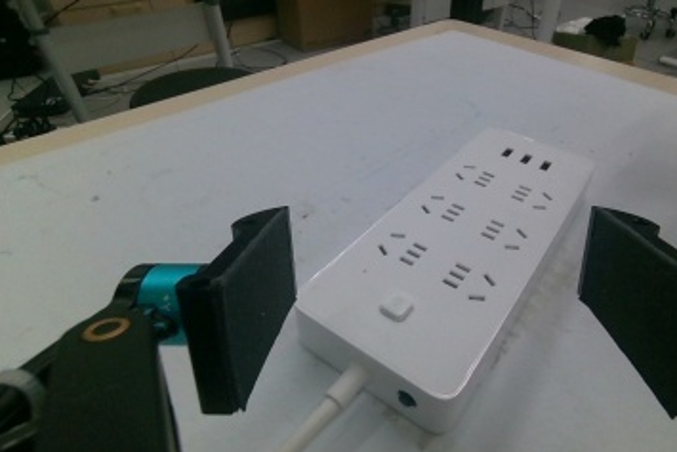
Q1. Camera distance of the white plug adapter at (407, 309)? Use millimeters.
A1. The white plug adapter at (407, 309) sits about 183 millimeters away.

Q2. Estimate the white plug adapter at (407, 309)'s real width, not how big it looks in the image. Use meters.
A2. It measures about 0.087 meters.

